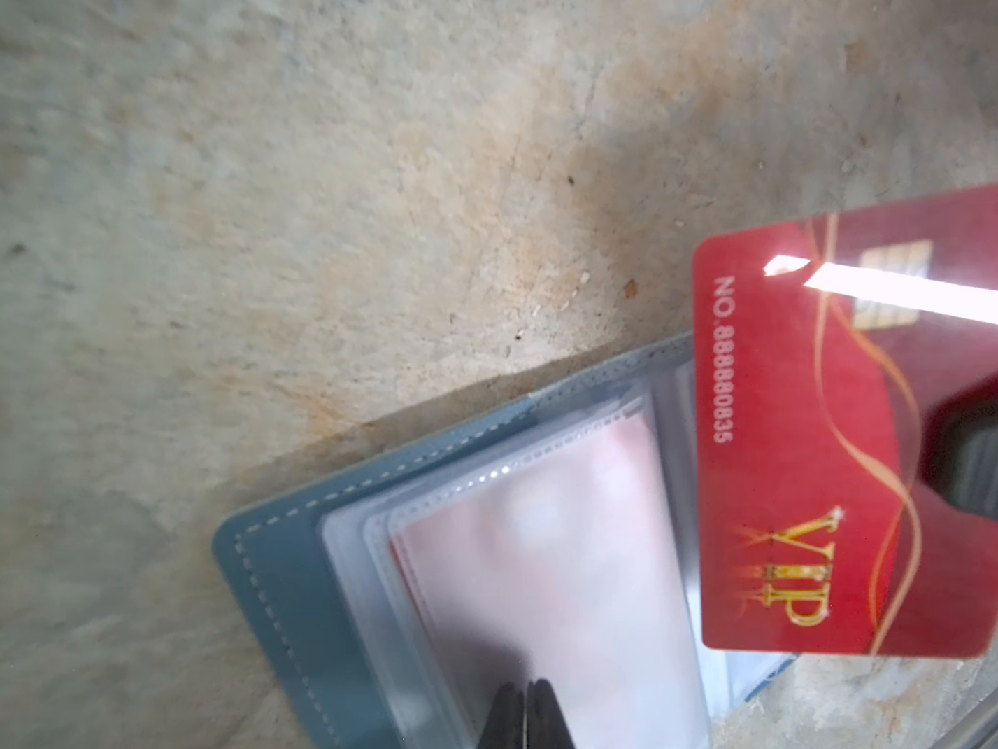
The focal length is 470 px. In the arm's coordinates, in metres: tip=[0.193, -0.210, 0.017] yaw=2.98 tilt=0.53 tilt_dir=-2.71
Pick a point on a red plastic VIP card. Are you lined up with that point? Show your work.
Red plastic VIP card: pixel (861, 313)
Spot straight below the gripper: (492, 670)
Gap right in the image ~ 0.043 m
Gap up in the image ~ 0.072 m
Image right, in the arm's axes = (cos(yaw), sin(yaw)) = (cos(2.98), sin(2.98)) = (-0.987, 0.161)
Image up, in the arm's axes = (-sin(yaw), cos(yaw)) = (-0.161, -0.987)
Move = gap right * image right + gap up * image up = 0.043 * (-0.987, 0.161) + 0.072 * (-0.161, -0.987) = (-0.054, -0.064) m
New position = tip + move = (0.193, -0.210) + (-0.054, -0.064) = (0.139, -0.274) m
Distance to move = sqrt((-0.054)**2 + (-0.064)**2) = 0.084 m
Lined up (within 0.02 m)? 0.084 >= 0.02, so no
